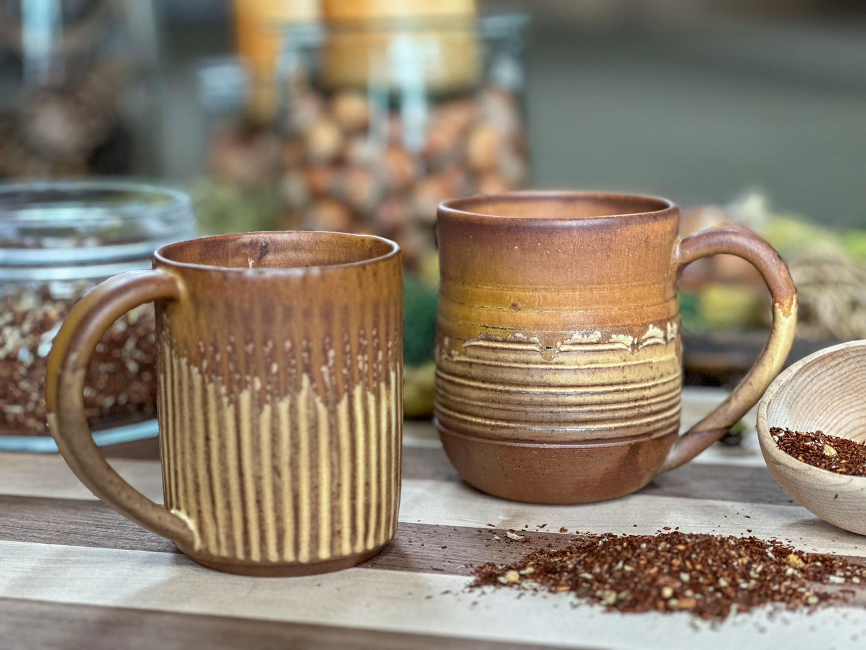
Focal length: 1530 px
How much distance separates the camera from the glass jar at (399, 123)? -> 33.7 inches
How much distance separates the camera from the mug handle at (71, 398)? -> 19.8 inches
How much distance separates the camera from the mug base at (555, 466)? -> 23.0 inches
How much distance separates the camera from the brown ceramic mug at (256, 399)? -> 20.3 inches
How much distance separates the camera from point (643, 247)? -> 22.6 inches
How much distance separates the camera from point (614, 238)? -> 22.4 inches
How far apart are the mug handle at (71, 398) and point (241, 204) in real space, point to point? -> 19.8 inches
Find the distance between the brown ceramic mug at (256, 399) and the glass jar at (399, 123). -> 14.5 inches
